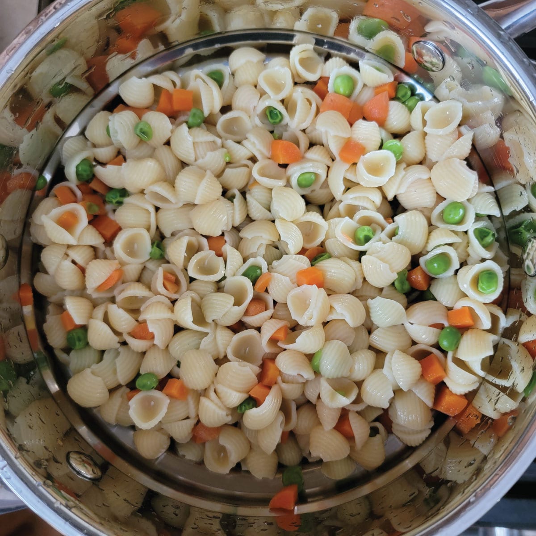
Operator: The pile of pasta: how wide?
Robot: 17.4cm
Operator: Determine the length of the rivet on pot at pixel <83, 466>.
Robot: 1.5cm
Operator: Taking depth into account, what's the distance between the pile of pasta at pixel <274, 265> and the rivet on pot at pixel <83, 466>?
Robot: 9.7cm
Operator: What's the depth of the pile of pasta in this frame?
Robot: 26.6cm
